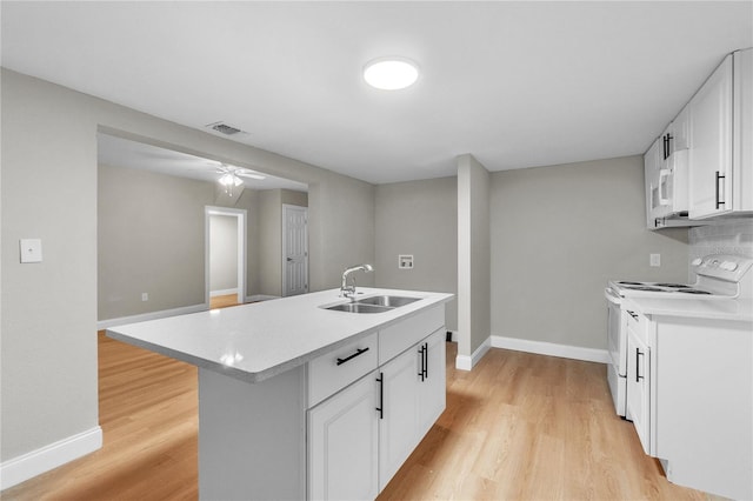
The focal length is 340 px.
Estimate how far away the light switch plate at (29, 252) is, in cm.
196.3
